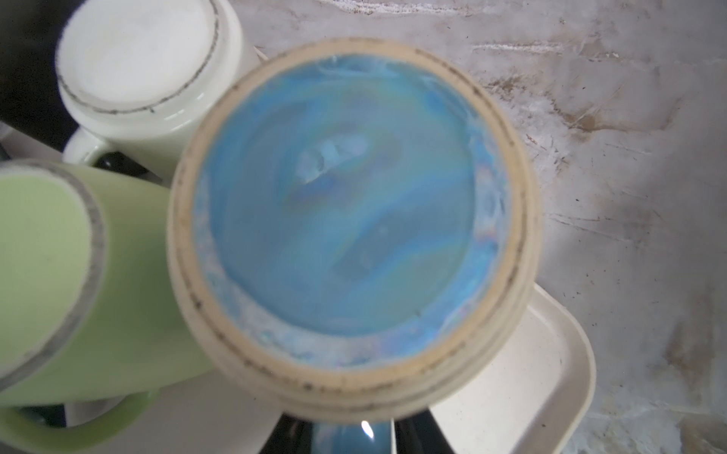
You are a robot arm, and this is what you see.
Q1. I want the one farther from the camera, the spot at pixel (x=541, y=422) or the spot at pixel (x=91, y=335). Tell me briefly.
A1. Probably the spot at pixel (x=541, y=422).

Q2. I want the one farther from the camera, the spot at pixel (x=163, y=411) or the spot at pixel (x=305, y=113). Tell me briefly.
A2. Probably the spot at pixel (x=163, y=411).

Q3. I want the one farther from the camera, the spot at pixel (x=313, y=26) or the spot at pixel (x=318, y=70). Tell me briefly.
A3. Probably the spot at pixel (x=313, y=26).

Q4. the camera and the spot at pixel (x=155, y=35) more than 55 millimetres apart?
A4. Yes

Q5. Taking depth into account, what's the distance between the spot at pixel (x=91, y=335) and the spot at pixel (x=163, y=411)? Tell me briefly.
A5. Around 116 millimetres, point to point.

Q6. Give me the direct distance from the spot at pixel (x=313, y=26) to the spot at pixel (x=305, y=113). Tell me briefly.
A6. Best guess: 198 millimetres.

